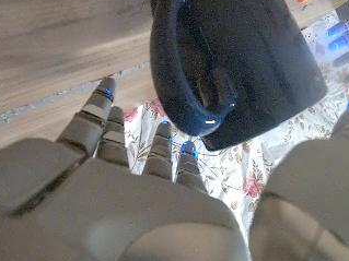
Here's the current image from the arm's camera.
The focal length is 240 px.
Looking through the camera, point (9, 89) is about 19.0cm away.
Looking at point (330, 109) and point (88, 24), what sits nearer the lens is point (88, 24).
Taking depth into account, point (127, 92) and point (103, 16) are 22.4cm apart.
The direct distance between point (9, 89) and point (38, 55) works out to 4.5cm.
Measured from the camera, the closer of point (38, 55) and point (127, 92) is point (38, 55).
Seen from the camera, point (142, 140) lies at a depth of 55.7cm.
